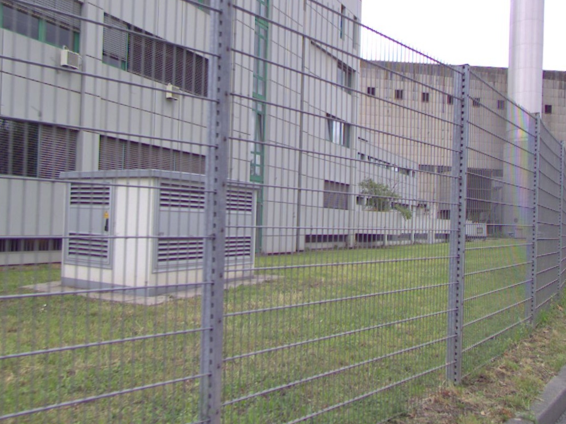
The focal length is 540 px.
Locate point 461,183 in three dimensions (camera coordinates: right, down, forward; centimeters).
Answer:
(141, -22, 433)

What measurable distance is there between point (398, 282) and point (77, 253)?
543 centimetres

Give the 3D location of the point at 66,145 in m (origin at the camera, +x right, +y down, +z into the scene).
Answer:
(-6.88, -2.02, 16.82)

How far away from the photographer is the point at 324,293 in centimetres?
814

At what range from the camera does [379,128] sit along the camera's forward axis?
134 inches

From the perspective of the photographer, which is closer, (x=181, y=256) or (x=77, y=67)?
(x=77, y=67)

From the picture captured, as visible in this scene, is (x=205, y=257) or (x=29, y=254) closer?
(x=205, y=257)

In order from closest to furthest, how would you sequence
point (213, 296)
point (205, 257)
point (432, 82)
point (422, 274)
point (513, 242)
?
1. point (432, 82)
2. point (513, 242)
3. point (213, 296)
4. point (205, 257)
5. point (422, 274)

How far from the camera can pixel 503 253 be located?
1749 centimetres

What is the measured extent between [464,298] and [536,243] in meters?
2.02

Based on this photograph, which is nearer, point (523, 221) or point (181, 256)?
point (523, 221)

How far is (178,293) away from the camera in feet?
26.2

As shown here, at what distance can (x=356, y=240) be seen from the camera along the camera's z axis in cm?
3693

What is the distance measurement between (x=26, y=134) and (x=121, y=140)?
11.7 feet

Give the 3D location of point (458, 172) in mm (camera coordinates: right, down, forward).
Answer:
(1386, -303, 4314)

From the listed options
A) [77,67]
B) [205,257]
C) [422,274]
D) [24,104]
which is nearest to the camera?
[77,67]

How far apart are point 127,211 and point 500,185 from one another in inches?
208

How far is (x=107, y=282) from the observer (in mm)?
8189

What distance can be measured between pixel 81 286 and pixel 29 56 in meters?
7.33

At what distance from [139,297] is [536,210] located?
17.1 feet

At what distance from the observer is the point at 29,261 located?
1575 centimetres

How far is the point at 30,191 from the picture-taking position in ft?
51.1

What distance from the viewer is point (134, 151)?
1943cm
